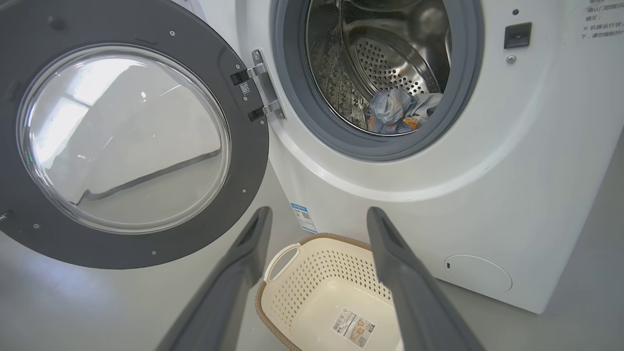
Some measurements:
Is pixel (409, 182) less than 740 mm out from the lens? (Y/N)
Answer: Y
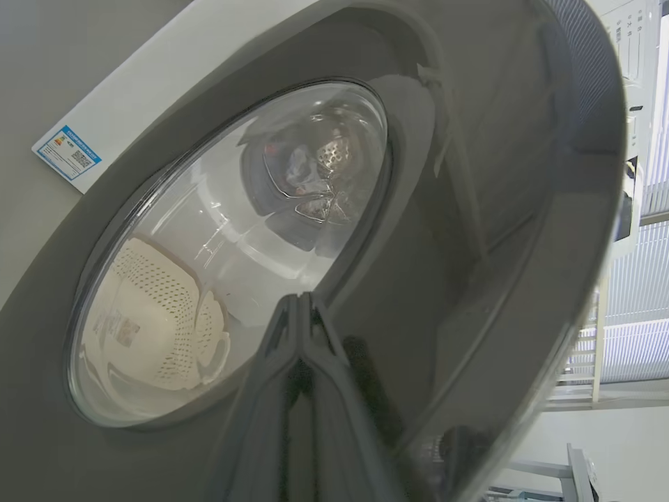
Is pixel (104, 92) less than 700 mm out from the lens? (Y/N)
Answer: Y
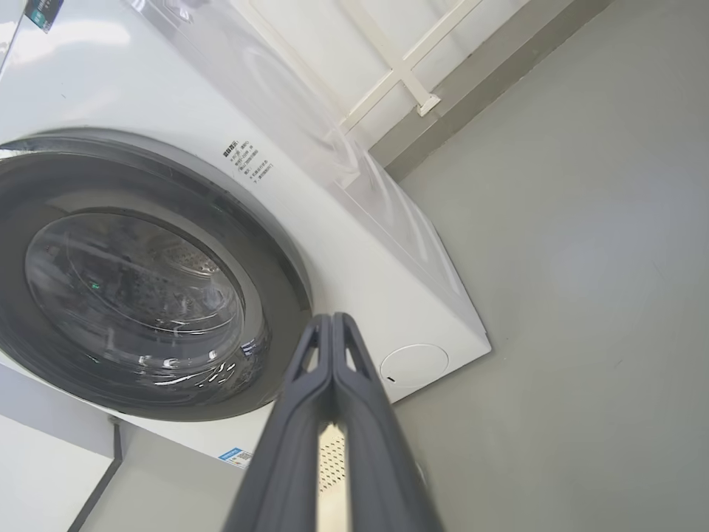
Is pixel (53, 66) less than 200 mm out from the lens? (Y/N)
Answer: N
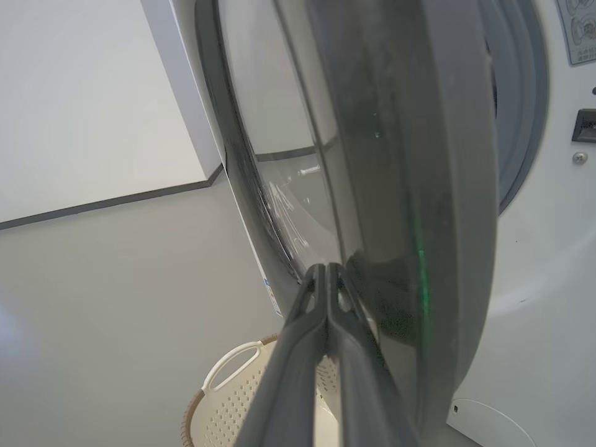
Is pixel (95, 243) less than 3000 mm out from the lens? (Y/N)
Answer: Y
